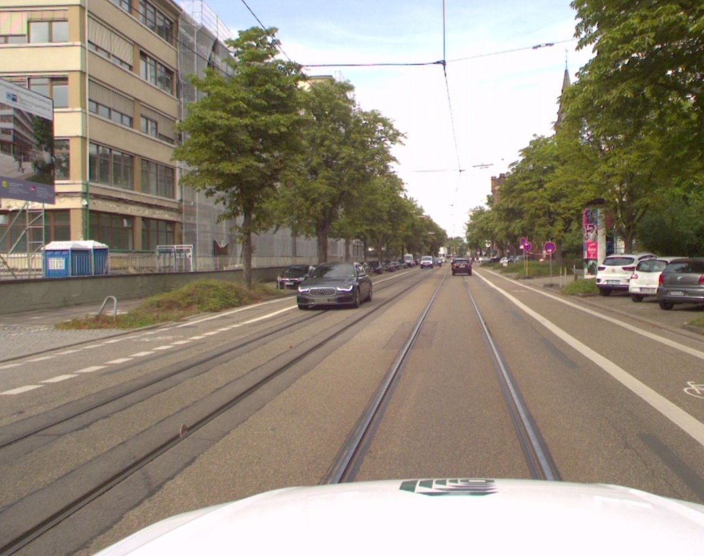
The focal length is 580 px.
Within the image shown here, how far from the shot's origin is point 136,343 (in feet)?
40.8

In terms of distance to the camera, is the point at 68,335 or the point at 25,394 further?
the point at 68,335

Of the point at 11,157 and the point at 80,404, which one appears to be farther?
the point at 11,157

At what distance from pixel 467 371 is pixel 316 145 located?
101ft

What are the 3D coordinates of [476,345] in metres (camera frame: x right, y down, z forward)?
(2.21, 1.16, 9.85)

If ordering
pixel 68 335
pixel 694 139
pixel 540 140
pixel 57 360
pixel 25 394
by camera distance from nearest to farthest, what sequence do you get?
pixel 25 394, pixel 57 360, pixel 68 335, pixel 694 139, pixel 540 140

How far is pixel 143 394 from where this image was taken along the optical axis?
23.8 ft

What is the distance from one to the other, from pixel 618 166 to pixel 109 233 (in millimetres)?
31489

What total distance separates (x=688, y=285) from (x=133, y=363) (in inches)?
512

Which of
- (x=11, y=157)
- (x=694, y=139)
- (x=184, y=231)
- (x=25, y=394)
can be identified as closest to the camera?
(x=25, y=394)

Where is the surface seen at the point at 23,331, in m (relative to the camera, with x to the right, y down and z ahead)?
(-7.55, 1.21, 15.10)

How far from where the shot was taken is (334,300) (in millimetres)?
18486

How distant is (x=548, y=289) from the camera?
27.2 m

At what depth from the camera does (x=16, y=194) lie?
19426 millimetres

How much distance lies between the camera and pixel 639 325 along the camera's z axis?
485 inches

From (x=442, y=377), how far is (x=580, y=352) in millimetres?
2905

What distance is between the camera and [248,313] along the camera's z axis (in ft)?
60.6

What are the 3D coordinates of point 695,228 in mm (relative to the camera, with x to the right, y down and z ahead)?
(17110, -2390, 26537)

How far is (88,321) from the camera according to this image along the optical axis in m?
16.1

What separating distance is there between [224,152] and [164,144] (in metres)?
24.6

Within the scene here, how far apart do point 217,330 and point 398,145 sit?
81.5 ft

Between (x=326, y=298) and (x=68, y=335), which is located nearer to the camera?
(x=68, y=335)

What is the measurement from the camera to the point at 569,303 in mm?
18869
